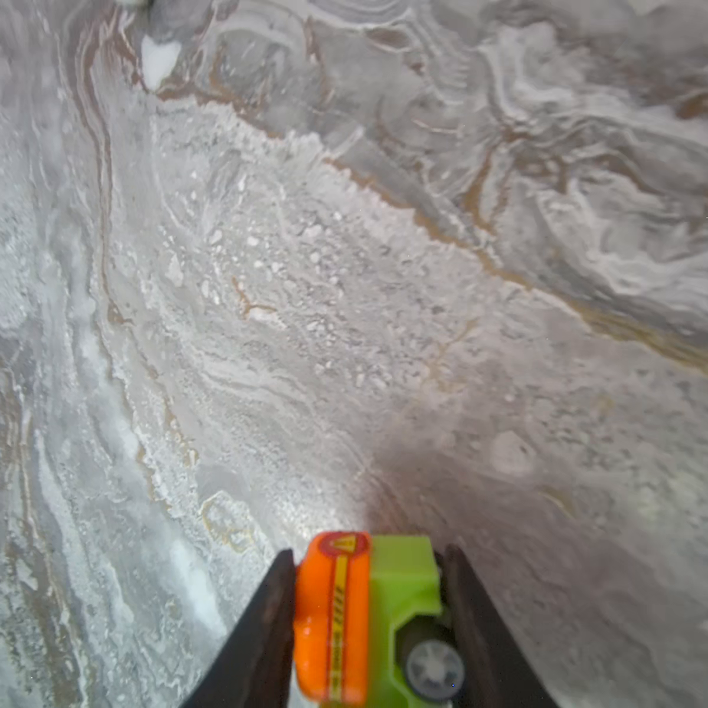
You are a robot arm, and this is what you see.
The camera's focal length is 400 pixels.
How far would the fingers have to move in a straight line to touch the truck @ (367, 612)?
1.5 centimetres
